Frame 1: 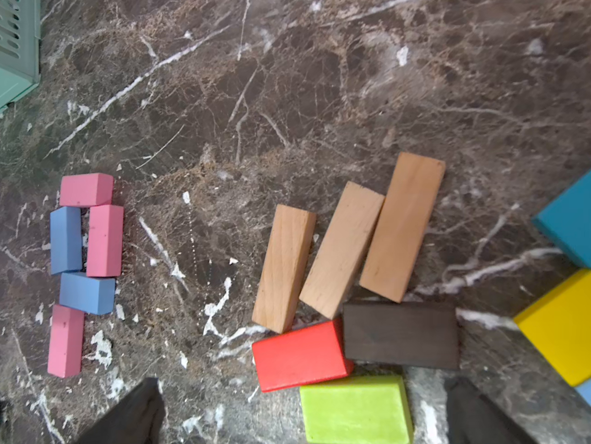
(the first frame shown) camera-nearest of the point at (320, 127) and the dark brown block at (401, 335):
The dark brown block at (401, 335)
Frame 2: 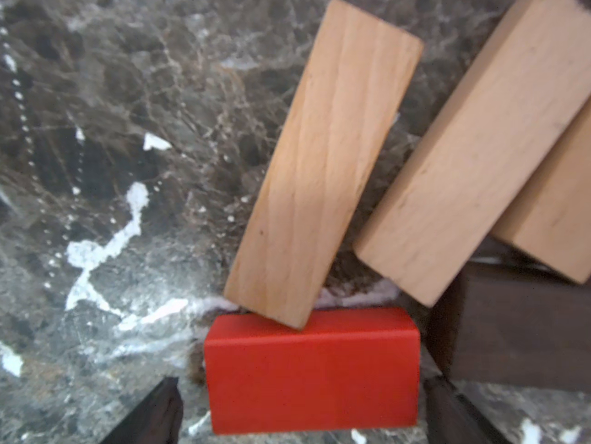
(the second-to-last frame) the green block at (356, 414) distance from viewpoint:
7 inches
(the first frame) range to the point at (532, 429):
6 inches
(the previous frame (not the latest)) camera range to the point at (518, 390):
6 inches
